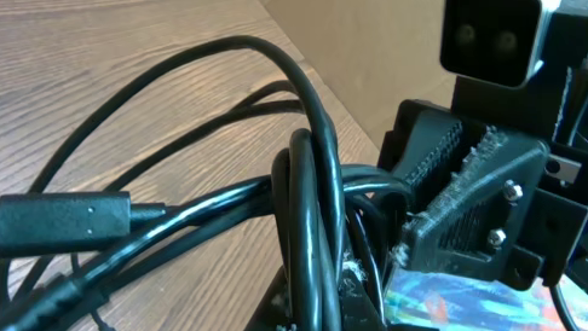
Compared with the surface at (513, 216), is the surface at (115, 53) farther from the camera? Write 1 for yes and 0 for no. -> 1
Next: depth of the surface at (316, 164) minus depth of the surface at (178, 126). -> -0.469 metres.
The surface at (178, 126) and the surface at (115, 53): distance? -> 0.128 metres.
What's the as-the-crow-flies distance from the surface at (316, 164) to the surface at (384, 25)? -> 0.784 metres.
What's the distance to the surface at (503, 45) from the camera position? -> 0.156 metres.
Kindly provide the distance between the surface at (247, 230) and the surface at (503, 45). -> 0.450 metres.
